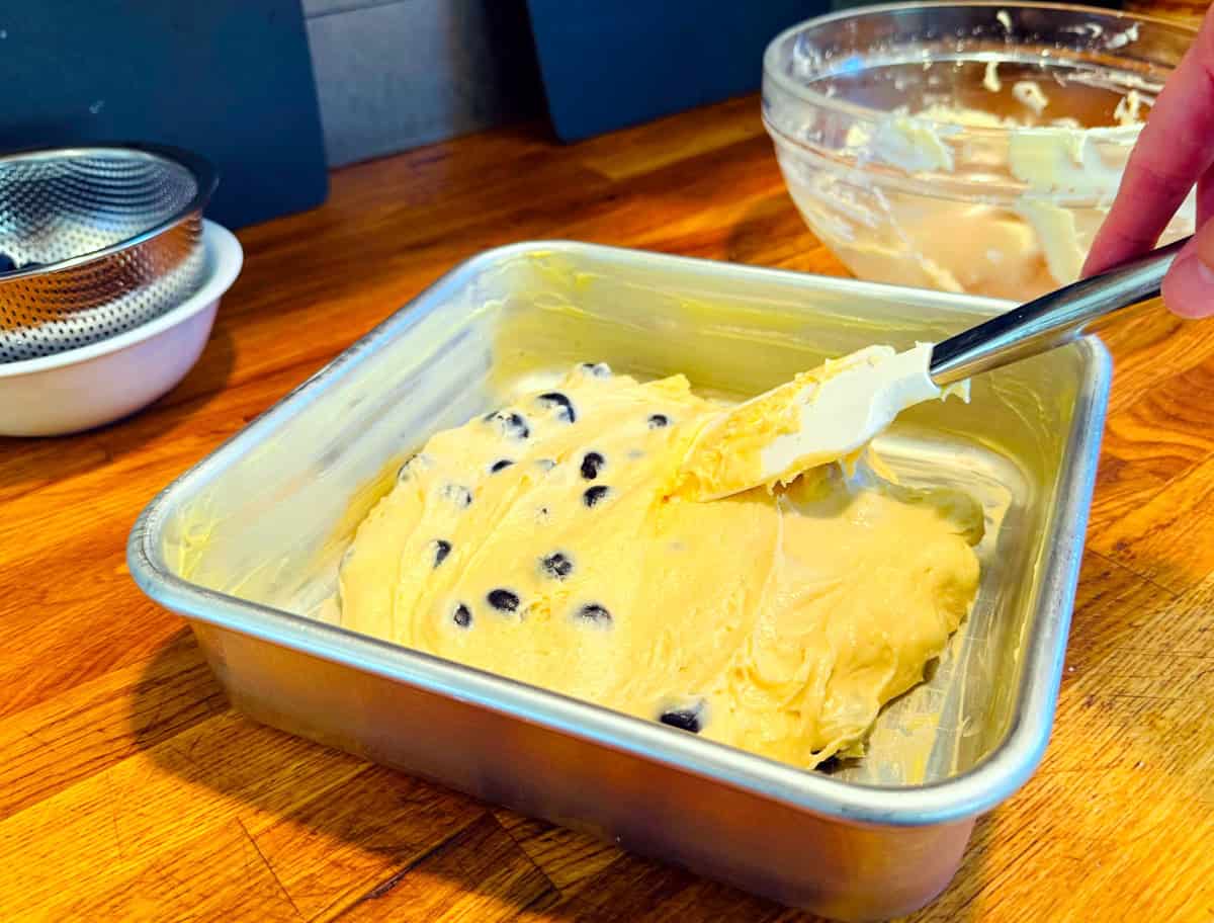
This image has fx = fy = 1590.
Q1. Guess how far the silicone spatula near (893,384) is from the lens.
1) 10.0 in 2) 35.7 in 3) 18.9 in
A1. 3

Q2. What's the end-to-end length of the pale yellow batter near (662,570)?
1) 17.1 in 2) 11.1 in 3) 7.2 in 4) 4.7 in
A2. 3

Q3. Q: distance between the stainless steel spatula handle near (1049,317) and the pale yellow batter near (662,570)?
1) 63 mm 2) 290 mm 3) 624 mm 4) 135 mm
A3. 4

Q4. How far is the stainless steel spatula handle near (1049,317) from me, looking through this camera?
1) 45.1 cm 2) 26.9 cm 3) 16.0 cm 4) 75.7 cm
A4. 1

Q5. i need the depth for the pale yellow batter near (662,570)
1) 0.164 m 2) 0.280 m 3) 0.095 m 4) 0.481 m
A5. 4

